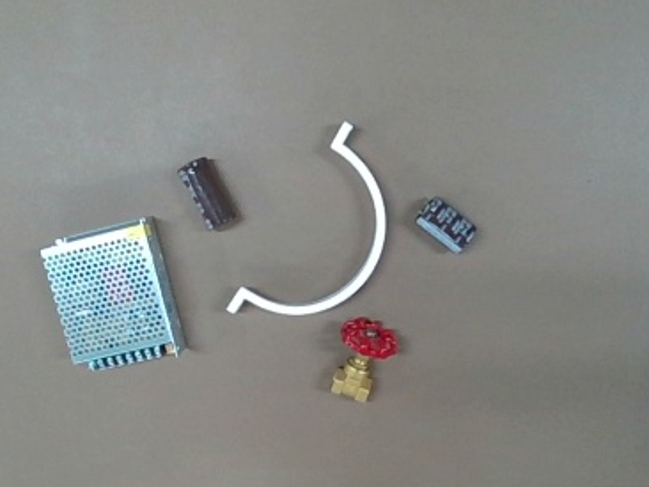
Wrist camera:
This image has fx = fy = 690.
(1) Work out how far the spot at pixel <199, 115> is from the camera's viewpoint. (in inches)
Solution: 24.6 in
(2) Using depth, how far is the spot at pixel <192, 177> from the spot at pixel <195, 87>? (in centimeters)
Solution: 8.4 cm
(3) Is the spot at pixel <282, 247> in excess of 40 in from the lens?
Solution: no
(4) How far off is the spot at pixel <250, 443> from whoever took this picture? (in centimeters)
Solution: 65.2 cm
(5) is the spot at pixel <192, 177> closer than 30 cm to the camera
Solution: no
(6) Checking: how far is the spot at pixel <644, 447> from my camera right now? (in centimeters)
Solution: 64.3 cm
